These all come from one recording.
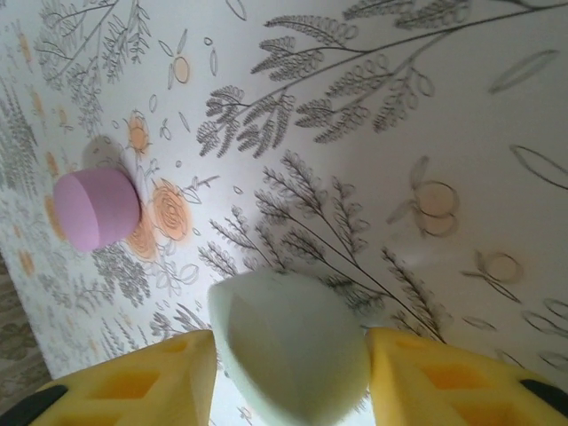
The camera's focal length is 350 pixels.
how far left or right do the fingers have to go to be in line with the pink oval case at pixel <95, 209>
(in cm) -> left: 8.8 cm
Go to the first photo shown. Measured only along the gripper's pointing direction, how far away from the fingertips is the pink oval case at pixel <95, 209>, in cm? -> 7.5 cm
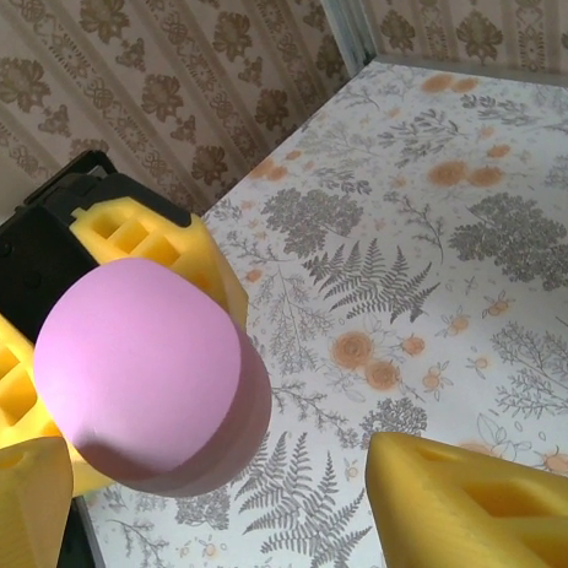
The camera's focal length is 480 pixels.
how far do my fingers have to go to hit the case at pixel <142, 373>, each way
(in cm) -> left: 1.5 cm, up: 1.6 cm, forward: 0.6 cm
